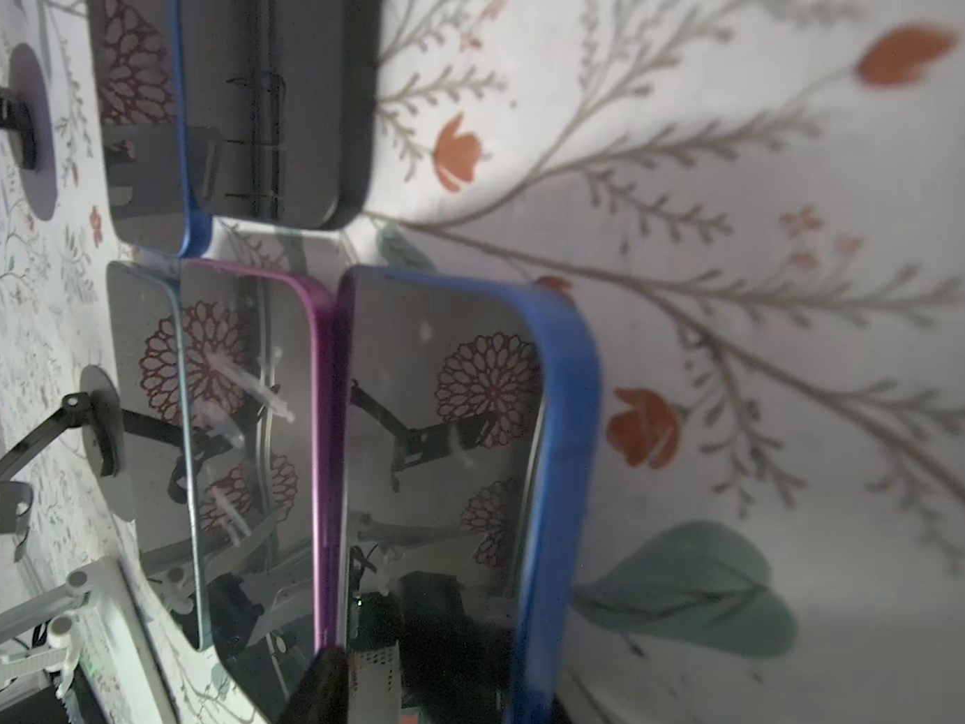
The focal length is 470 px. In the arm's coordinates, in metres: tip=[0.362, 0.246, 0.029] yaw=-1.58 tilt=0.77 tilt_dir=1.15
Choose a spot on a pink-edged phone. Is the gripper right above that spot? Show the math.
Pink-edged phone: at (251, 405)
Going straight down, the gripper lands at: (419, 673)
Offset right in the picture ≈ -0.066 m
Offset up in the picture ≈ 0.042 m
Picture right, in the arm's axes = (cos(yaw), sin(yaw)) = (cos(-1.58), sin(-1.58)) = (-0.009, -1.000)
Picture up, in the arm's axes = (-sin(yaw), cos(yaw)) = (1.000, -0.009)
Move = offset right × picture right + offset up × picture up = -0.066 × (-0.009, -1.000) + 0.042 × (1.000, -0.009) = (0.043, 0.066) m
New position = tip + move = (0.362, 0.246) + (0.043, 0.066) = (0.405, 0.312) m
Length of the move = √(0.043² + 0.066²) = 0.079 m
Lined up (within 0.02 m)? 0.079 ≥ 0.02, so no
